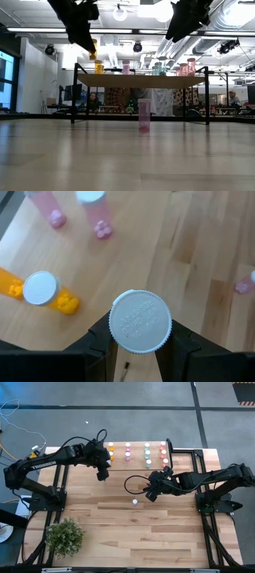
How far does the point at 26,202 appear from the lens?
0.772 ft

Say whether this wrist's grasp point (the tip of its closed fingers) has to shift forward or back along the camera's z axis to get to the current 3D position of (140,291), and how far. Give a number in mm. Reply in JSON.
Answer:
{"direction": "back", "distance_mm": 36}

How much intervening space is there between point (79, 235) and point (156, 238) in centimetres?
9.5

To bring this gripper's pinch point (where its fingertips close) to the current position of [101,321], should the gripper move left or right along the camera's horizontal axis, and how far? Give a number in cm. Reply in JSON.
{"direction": "left", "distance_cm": 1.9}

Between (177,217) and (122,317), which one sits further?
(177,217)

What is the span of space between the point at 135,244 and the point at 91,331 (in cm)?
15.1

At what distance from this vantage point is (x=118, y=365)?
6.65 inches

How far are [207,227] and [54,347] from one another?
1.219ft

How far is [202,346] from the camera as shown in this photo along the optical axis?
63mm

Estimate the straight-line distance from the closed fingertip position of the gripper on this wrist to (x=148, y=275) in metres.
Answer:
0.09

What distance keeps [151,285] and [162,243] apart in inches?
3.90

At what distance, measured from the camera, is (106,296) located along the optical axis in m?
0.19

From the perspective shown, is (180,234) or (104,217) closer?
(104,217)

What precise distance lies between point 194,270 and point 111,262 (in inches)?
8.36

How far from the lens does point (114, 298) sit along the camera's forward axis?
186 mm

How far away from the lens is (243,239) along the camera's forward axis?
36.2cm

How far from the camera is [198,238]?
0.37 meters

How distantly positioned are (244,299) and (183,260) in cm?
13.4

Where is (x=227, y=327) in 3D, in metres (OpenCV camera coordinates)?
(0.179, 0.073, 0.311)

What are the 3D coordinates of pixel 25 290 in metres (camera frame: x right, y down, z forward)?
(-0.076, 0.003, 0.125)

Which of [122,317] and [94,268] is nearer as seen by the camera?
[122,317]

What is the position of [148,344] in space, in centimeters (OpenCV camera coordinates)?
(0.8, 2.3, 6.8)

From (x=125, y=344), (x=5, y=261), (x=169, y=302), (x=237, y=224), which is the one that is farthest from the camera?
(x=237, y=224)

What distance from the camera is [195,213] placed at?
38.9 centimetres

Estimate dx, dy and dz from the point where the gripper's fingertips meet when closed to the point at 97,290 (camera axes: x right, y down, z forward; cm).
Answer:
(-4.0, -1.5, 8.2)

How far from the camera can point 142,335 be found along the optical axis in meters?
0.07

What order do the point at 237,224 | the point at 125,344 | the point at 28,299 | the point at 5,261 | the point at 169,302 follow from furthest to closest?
the point at 237,224 → the point at 169,302 → the point at 5,261 → the point at 28,299 → the point at 125,344
